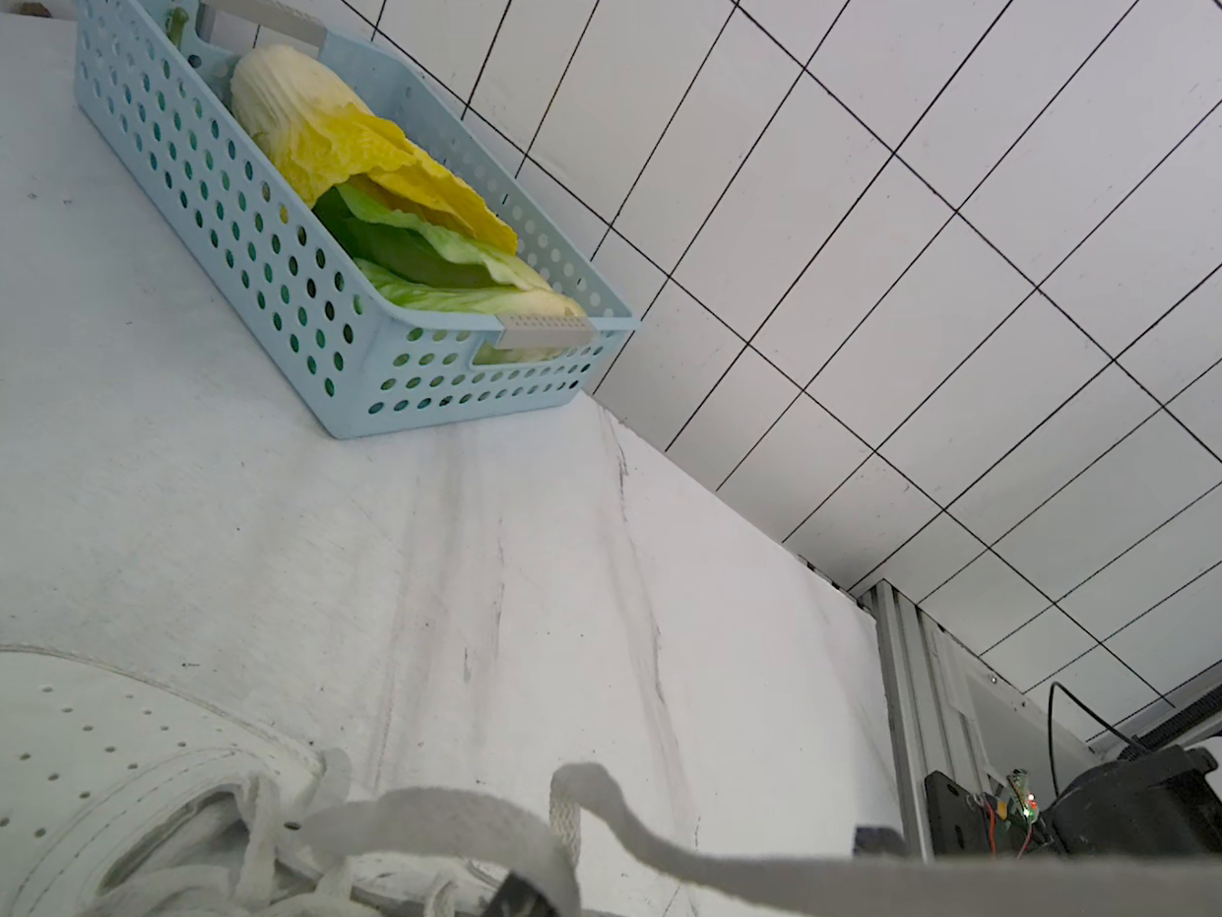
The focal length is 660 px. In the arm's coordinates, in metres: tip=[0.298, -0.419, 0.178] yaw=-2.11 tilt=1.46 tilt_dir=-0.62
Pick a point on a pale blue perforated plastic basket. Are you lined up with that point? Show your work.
Pale blue perforated plastic basket: at (378, 366)
Spot straight below the gripper: below the picture
Offset right in the picture ≈ -0.092 m
Offset up in the picture ≈ 0.227 m
Picture right, in the arm's axes = (cos(yaw), sin(yaw)) = (cos(-2.11), sin(-2.11)) = (-0.513, -0.858)
Picture up, in the arm's axes = (-sin(yaw), cos(yaw)) = (0.858, -0.513)
Move = offset right × picture right + offset up × picture up = -0.092 × (-0.513, -0.858) + 0.227 × (0.858, -0.513) = (0.242, -0.038) m
New position = tip + move = (0.298, -0.419) + (0.242, -0.038) = (0.540, -0.457) m
Distance to move = √(0.242² + (-0.038)²) = 0.245 m
Lined up (within 0.02 m)? 0.245 ≥ 0.02, so no
